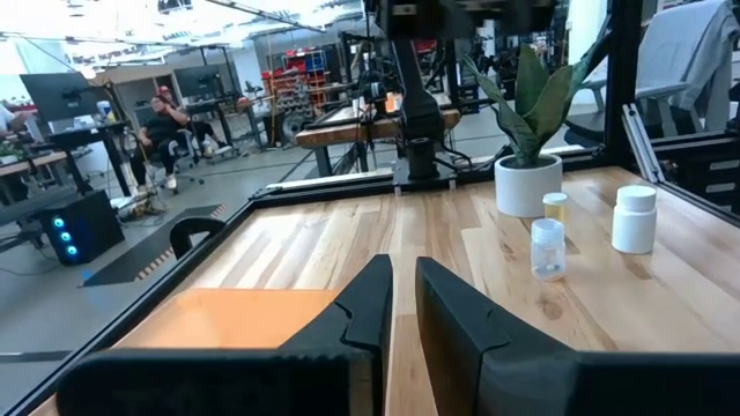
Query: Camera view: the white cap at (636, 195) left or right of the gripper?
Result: Pretty sure it's right.
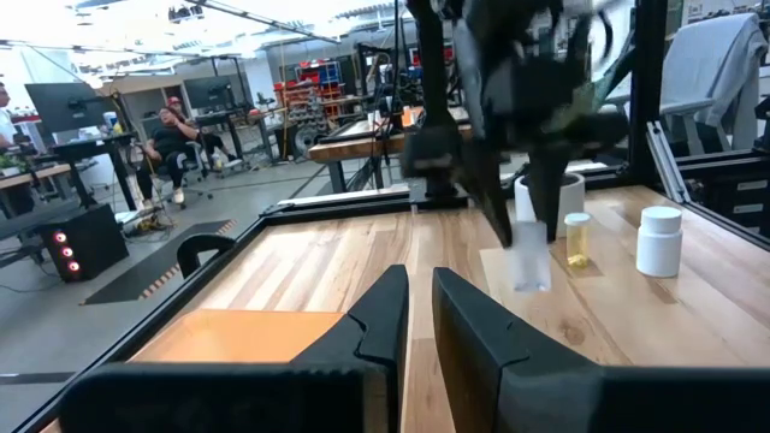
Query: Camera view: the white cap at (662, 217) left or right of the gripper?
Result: Pretty sure it's right.
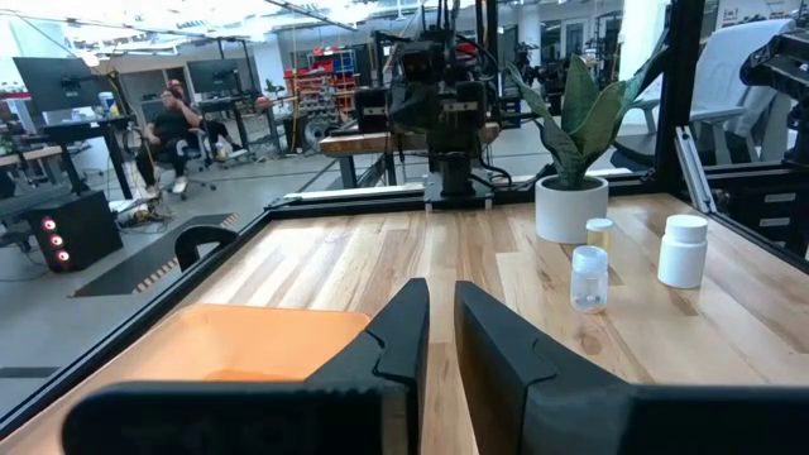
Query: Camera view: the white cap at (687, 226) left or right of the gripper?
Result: Pretty sure it's right.
